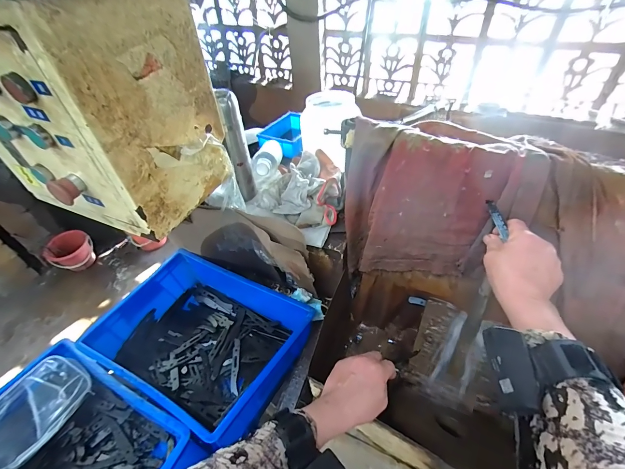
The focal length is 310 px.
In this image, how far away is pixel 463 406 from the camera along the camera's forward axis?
0.56 m

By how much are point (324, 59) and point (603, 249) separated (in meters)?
2.46

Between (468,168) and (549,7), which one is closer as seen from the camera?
(468,168)

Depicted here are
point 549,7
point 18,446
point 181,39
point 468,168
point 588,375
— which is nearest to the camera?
point 588,375

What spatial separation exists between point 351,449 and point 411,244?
358 millimetres

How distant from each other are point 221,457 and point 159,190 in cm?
33.7

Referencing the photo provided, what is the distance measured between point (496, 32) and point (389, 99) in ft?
2.50

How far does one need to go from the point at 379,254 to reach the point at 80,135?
1.472ft

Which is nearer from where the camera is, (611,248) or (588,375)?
(588,375)

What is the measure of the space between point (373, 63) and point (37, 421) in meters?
2.56

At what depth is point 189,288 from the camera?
858 mm

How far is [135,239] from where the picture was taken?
6.328ft

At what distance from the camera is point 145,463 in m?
0.58

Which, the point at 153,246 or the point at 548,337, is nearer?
the point at 548,337

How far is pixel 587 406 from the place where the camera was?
0.24 m

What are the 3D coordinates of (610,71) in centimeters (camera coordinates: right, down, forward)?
(168.9, -92.4, 174.2)

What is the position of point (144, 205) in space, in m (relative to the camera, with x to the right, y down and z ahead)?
(-0.230, -0.040, 0.420)

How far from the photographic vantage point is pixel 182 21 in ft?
1.30

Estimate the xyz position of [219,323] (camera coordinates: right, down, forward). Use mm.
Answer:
(-232, 223, 768)

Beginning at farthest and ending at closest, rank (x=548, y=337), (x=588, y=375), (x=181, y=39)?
(x=181, y=39) → (x=548, y=337) → (x=588, y=375)

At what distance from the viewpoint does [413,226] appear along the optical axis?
0.49 meters

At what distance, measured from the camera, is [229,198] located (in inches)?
23.85

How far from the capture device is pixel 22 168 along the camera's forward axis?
19.10 inches
